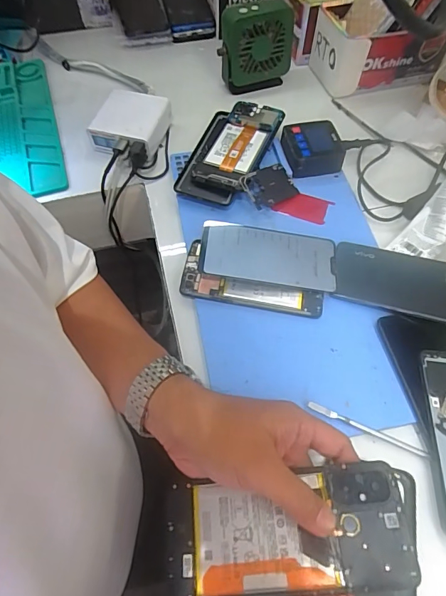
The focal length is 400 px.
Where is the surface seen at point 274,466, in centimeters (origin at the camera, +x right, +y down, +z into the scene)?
(3.4, 11.0, 27.2)

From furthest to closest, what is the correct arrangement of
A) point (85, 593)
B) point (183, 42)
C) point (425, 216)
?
point (183, 42), point (425, 216), point (85, 593)

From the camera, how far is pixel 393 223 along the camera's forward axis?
0.484m

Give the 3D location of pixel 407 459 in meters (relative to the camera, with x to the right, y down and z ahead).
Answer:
(0.162, 0.141, 0.363)

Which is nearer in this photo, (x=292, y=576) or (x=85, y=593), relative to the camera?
(x=292, y=576)

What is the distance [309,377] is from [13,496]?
25.9 centimetres

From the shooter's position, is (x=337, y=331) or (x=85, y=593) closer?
(x=85, y=593)

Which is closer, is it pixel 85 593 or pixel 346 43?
pixel 85 593

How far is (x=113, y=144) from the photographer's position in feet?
1.689

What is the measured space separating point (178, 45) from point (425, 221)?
20.09 inches

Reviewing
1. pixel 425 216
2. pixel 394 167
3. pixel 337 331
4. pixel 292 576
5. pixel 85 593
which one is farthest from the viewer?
pixel 394 167

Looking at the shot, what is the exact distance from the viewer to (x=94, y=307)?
0.376m

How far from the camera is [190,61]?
669 mm

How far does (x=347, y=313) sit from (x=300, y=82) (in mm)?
395

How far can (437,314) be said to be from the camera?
1.326 feet

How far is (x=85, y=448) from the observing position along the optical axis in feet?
1.000

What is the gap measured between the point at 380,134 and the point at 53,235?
1.461 ft

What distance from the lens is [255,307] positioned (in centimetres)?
42.0

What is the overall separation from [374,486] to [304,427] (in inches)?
2.37

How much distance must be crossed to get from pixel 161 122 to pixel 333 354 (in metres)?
0.366

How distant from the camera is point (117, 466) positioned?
0.356m

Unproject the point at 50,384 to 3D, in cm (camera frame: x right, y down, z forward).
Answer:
(-11.3, 5.6, 26.8)

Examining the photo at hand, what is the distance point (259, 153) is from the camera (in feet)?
1.622
